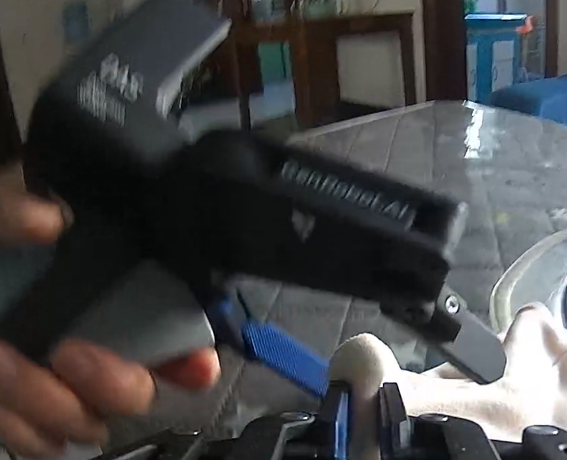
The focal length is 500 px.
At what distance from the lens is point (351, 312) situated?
32.8 cm

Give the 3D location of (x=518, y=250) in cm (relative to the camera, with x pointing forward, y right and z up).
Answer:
(36.5, 18.4, -1.4)

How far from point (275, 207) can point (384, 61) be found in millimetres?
3012

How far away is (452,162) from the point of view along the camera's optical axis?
55.7 centimetres

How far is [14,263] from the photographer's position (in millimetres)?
143

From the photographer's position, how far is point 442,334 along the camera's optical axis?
16.1cm

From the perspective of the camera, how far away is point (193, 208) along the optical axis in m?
0.150

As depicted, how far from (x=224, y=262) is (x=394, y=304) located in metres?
0.056

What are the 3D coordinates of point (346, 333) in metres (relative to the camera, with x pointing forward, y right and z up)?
(0.309, 0.039, -0.065)

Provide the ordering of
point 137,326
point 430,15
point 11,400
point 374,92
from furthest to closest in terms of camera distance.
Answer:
point 374,92
point 430,15
point 137,326
point 11,400

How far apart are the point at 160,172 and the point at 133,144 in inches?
0.48

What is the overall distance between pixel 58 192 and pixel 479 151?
53.5 cm

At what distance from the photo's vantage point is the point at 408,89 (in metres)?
2.841

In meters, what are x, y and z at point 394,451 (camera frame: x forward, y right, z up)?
(0.087, 0.020, -0.042)

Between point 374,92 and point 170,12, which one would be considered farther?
point 374,92

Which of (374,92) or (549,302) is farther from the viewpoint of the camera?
(374,92)

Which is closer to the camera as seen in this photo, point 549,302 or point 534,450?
point 534,450

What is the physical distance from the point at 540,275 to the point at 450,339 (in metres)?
0.212

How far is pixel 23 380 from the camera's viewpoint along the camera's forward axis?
124 millimetres

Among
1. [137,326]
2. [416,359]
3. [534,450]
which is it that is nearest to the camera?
[534,450]

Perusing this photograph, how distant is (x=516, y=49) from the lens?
324.0 cm

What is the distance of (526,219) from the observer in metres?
0.409

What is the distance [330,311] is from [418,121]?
19.55 inches
